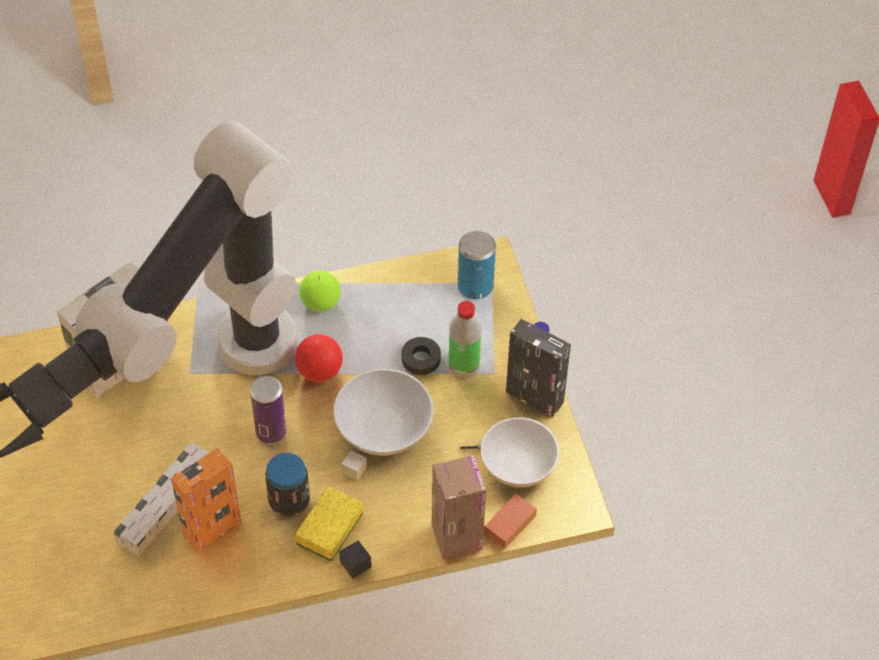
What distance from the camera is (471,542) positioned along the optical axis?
2872 millimetres

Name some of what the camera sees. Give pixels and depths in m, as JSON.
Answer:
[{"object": "box", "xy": [206, 499], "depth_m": 2.800}]

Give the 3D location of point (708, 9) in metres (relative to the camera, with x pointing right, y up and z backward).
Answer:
(0.686, 0.817, -4.522)

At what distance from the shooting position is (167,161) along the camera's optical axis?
4.20m

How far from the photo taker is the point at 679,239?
13.373 ft

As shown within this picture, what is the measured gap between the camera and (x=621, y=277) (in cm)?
401.0

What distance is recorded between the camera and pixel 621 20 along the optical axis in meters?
4.50

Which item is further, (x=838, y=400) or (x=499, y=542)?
(x=838, y=400)

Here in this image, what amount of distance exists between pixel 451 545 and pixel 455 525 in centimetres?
6.2

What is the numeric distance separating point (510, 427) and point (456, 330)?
0.617 ft

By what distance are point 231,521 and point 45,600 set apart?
31.9 cm

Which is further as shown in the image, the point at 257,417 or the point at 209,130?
the point at 209,130

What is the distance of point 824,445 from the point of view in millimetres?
3750

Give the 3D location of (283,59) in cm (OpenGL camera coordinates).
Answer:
(-38.6, 66.9, -440.0)

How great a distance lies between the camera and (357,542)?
9.399 ft

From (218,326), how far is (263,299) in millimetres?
207

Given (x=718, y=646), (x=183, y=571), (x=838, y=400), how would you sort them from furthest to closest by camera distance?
(x=838, y=400) → (x=718, y=646) → (x=183, y=571)

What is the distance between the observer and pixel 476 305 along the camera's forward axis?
3195mm
